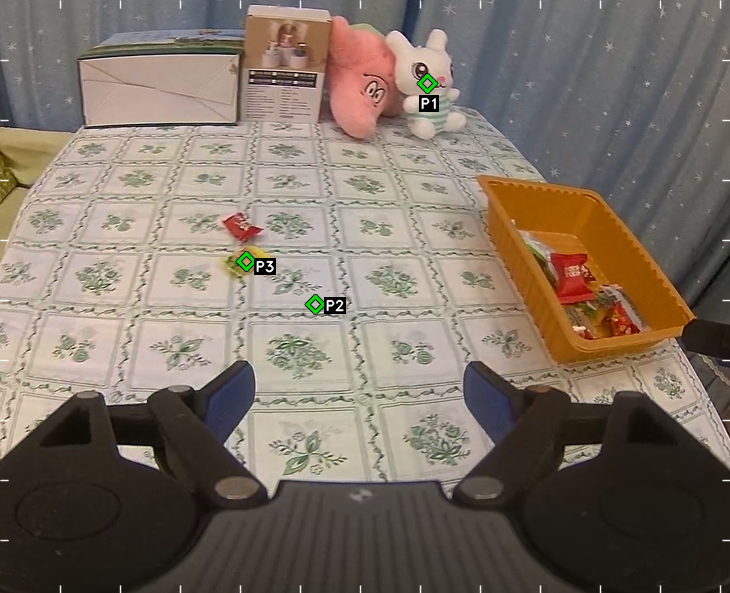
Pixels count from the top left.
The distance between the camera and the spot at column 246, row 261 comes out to 40 cm.
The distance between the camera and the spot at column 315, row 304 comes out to 39 cm.
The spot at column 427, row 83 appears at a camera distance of 61 cm.
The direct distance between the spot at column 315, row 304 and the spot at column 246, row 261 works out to 8 cm.
